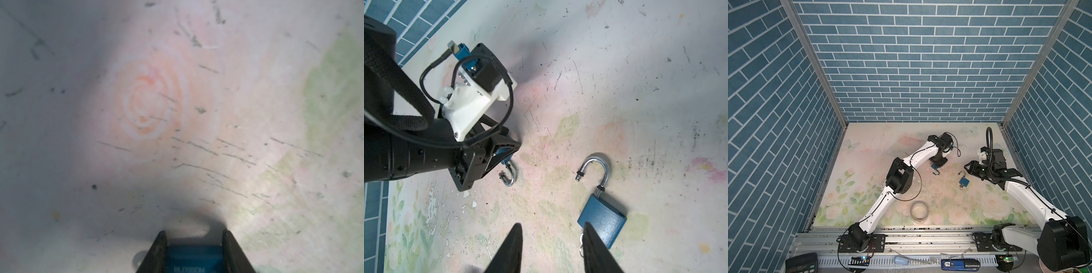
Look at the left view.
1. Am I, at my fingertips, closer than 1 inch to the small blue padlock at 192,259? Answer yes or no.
Yes.
